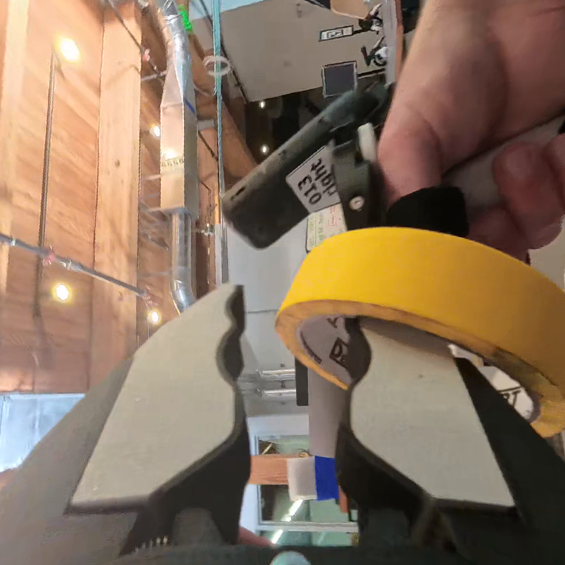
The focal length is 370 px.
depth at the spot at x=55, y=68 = 350.1 centimeters
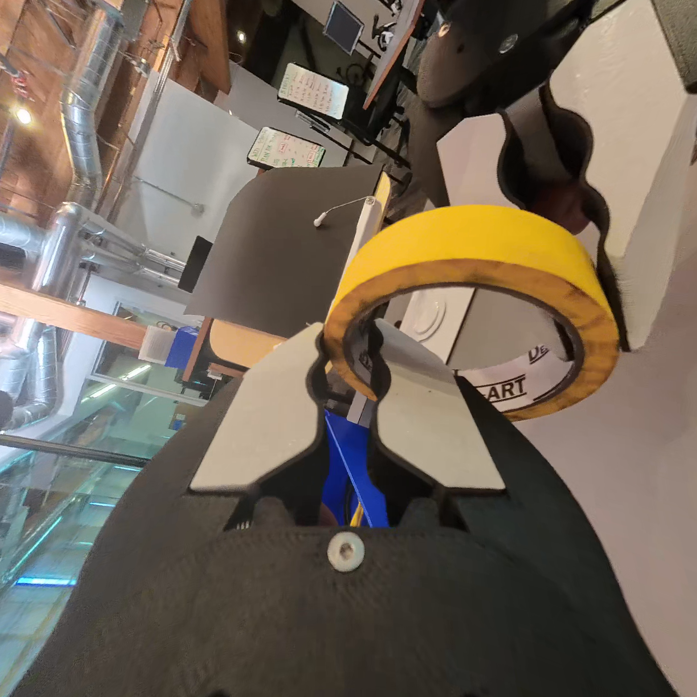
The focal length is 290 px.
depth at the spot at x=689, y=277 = 21.3 centimeters
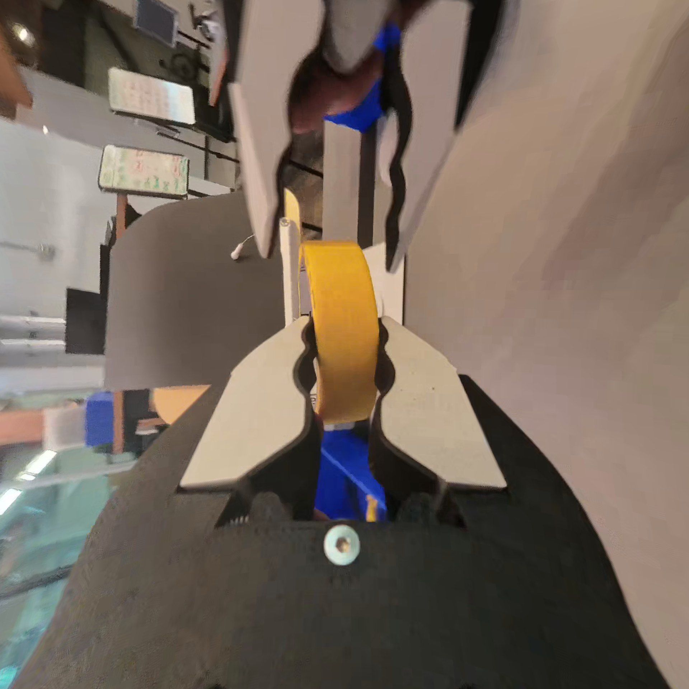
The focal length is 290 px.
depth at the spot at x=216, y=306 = 41.7 centimeters
